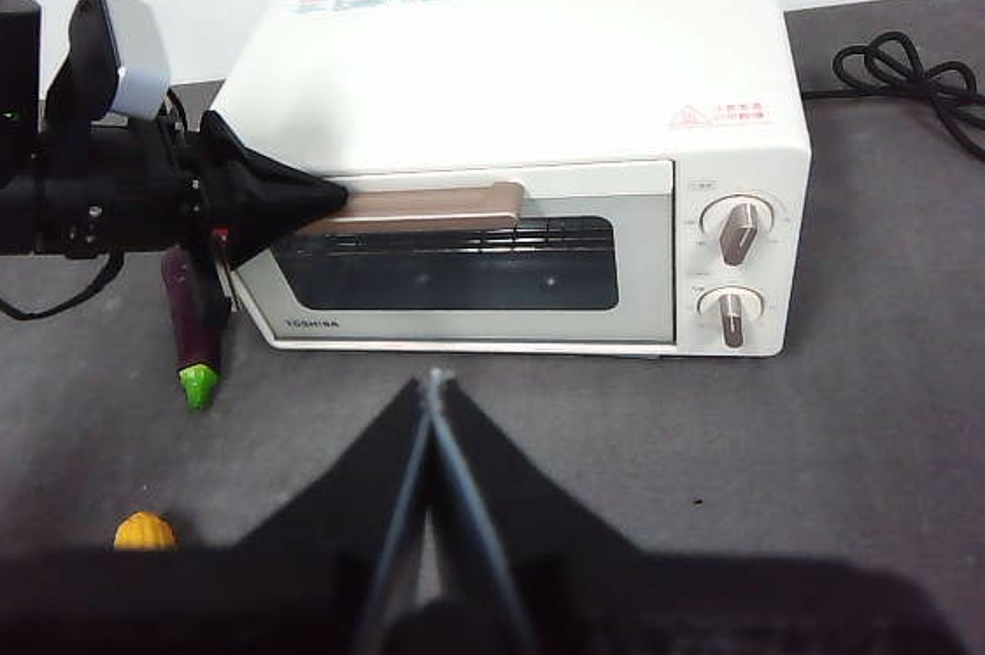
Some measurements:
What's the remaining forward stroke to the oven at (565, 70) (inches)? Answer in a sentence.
Along where the gripper points, the separation between its tips and the oven at (565, 70) is 14.2 in.
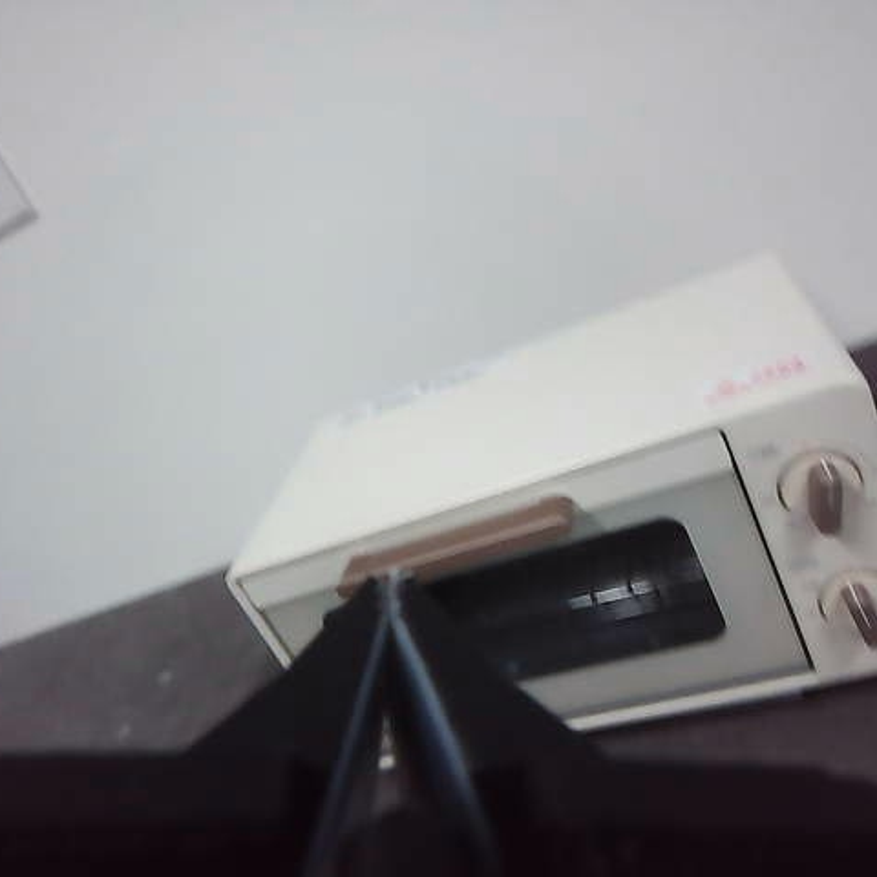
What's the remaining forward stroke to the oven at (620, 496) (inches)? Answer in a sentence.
Along where the gripper points, the separation between its tips and the oven at (620, 496) is 10.5 in.
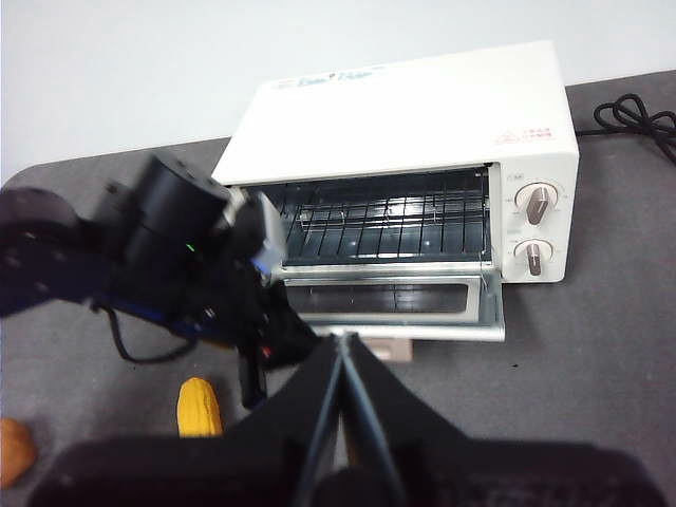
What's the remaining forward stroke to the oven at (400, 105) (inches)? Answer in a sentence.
Along where the gripper points, the separation between its tips and the oven at (400, 105) is 16.6 in.
